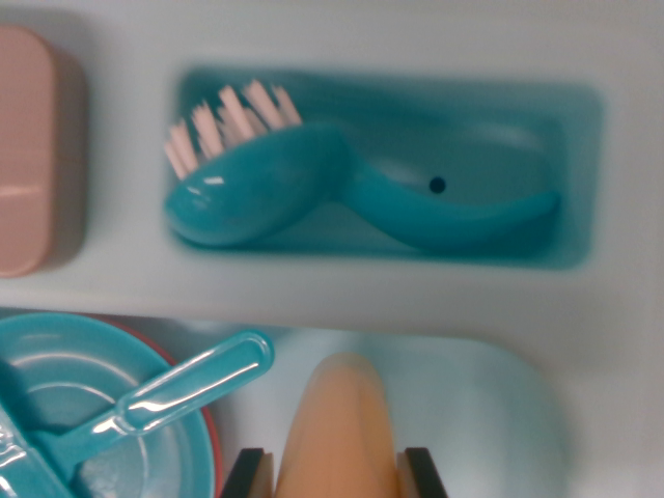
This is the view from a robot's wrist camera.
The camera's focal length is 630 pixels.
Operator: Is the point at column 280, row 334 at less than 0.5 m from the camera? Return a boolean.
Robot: True
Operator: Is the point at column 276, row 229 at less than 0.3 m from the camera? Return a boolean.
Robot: True
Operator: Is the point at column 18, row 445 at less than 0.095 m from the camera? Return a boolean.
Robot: False
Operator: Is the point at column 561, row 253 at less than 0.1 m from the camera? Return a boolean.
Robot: False
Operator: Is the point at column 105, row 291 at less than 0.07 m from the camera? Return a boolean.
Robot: False
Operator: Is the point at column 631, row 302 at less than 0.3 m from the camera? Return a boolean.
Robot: True
